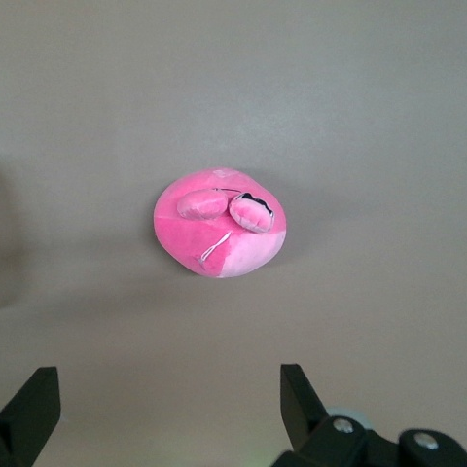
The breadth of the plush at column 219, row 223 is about 7 inches.
